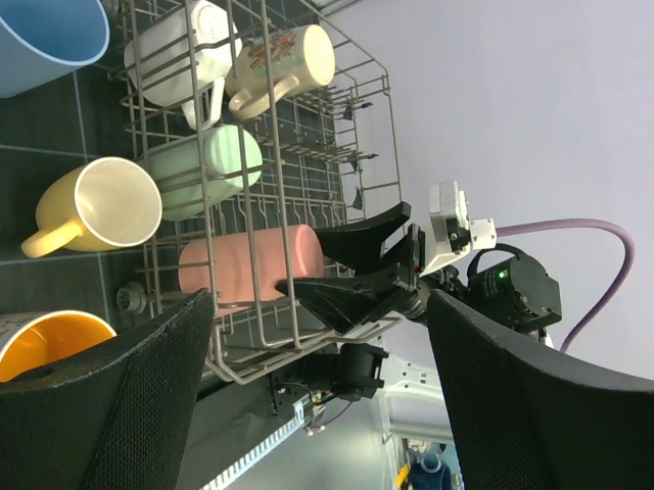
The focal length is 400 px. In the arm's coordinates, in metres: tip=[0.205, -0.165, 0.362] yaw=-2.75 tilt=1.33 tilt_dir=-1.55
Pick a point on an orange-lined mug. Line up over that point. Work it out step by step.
Orange-lined mug: at (35, 339)
Where the gripper would land: (37, 320)
Gap right in the picture ≈ 0.039 m
Gap up in the picture ≈ -0.011 m
Picture right, in the arm's axes = (cos(yaw), sin(yaw)) = (cos(-2.75), sin(-2.75)) = (-0.924, -0.382)
Picture up, in the arm's axes = (-sin(yaw), cos(yaw)) = (0.382, -0.924)
Move = gap right × picture right + gap up × picture up = 0.039 × (-0.924, -0.382) + (-0.011) × (0.382, -0.924) = (-0.040, -0.005) m
Target = tip + move = (0.205, -0.165) + (-0.040, -0.005) = (0.165, -0.170) m
Length of the move = √((-0.040)² + (-0.005)²) = 0.040 m
Lined up to begin with (within 0.02 m)? 0.040 ≥ 0.02, so no
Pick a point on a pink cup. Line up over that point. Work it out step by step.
Pink cup: at (232, 267)
Where the gripper would land: (37, 320)
Gap right in the picture ≈ 0.142 m
Gap up in the picture ≈ 0.056 m
Picture right, in the arm's axes = (cos(yaw), sin(yaw)) = (cos(-2.75), sin(-2.75)) = (-0.924, -0.382)
Picture up, in the arm's axes = (-sin(yaw), cos(yaw)) = (0.382, -0.924)
Move = gap right × picture right + gap up × picture up = 0.142 × (-0.924, -0.382) + 0.056 × (0.382, -0.924) = (-0.110, -0.106) m
Target = tip + move = (0.205, -0.165) + (-0.110, -0.106) = (0.095, -0.271) m
Length of the move = √((-0.110)² + (-0.106)²) = 0.153 m
Lined up to begin with (within 0.02 m)? 0.153 ≥ 0.02, so no
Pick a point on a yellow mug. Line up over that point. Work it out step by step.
Yellow mug: at (103, 206)
Where the gripper would land: (37, 320)
Gap right in the picture ≈ 0.072 m
Gap up in the picture ≈ 0.121 m
Picture right, in the arm's axes = (cos(yaw), sin(yaw)) = (cos(-2.75), sin(-2.75)) = (-0.924, -0.382)
Picture up, in the arm's axes = (-sin(yaw), cos(yaw)) = (0.382, -0.924)
Move = gap right × picture right + gap up × picture up = 0.072 × (-0.924, -0.382) + 0.121 × (0.382, -0.924) = (-0.020, -0.139) m
Target = tip + move = (0.205, -0.165) + (-0.020, -0.139) = (0.185, -0.304) m
Length of the move = √((-0.020)² + (-0.139)²) = 0.140 m
Lined up to begin with (within 0.02 m)? 0.140 ≥ 0.02, so no
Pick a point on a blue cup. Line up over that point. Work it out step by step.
Blue cup: at (51, 38)
Where the gripper would land: (37, 320)
Gap right in the picture ≈ -0.010 m (measured in the arm's xy plane; from this camera angle, the point appears right of the landing spot)
Gap up in the picture ≈ 0.246 m
Picture right, in the arm's axes = (cos(yaw), sin(yaw)) = (cos(-2.75), sin(-2.75)) = (-0.924, -0.382)
Picture up, in the arm's axes = (-sin(yaw), cos(yaw)) = (0.382, -0.924)
Move = gap right × picture right + gap up × picture up = -0.010 × (-0.924, -0.382) + 0.246 × (0.382, -0.924) = (0.103, -0.223) m
Target = tip + move = (0.205, -0.165) + (0.103, -0.223) = (0.308, -0.388) m
Length of the move = √(0.103² + (-0.223)²) = 0.246 m
Lined up to begin with (within 0.02 m)? 0.246 ≥ 0.02, so no
